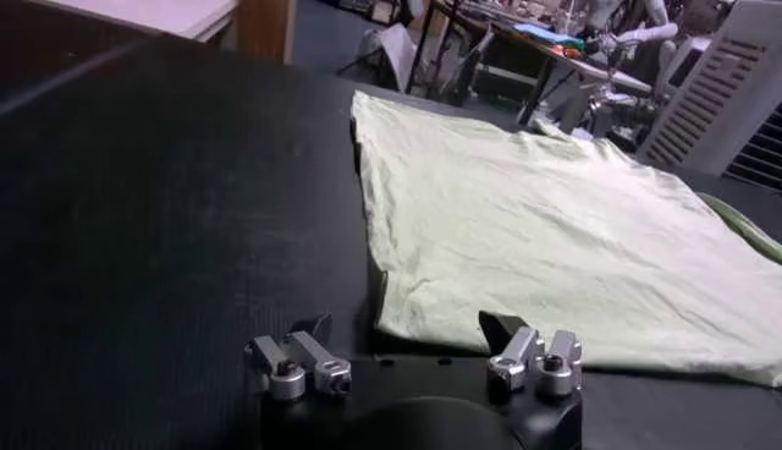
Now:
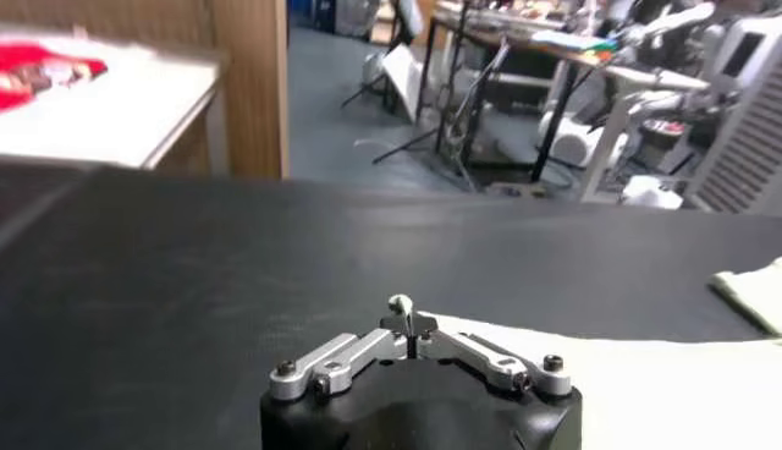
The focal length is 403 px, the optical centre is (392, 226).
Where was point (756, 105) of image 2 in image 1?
[680, 106]
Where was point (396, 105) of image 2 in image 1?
[388, 80]
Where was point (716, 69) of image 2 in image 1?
[665, 79]
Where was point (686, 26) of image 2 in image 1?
[654, 41]
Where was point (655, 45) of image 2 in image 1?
[627, 57]
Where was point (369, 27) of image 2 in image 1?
[371, 4]
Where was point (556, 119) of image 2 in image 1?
[530, 111]
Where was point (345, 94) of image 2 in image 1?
[341, 62]
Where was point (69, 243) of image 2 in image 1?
[153, 64]
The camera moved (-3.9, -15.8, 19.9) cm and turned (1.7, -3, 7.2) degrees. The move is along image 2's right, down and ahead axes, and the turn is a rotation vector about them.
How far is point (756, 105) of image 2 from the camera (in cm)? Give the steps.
In image 1: (680, 106)
Lens distortion: small
Corrected for the turn = (680, 106) rotated by (-1.7, 3, -7.2) degrees = (693, 77)
Parallax in x = 693 - 756 = -63 px
Pixels from centre = 693 - 392 = 301 px
Depth = (focal length * move right - pixels from centre * move ahead) / parallax = (403 * (-3.9) - 301 * 19.9) / (-63) = (-1571.7 - 5989.9) / (-63) = -7561.6 / (-63) = 120.0 cm
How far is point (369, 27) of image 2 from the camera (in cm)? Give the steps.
In image 1: (371, 4)
Lens distortion: small
Corrected for the turn = (371, 4) rotated by (-1.7, 3, -7.2) degrees = (366, 23)
Parallax in y = 23 - 27 = -4 px, too small to triangulate
Depth ≈ 534.8 cm
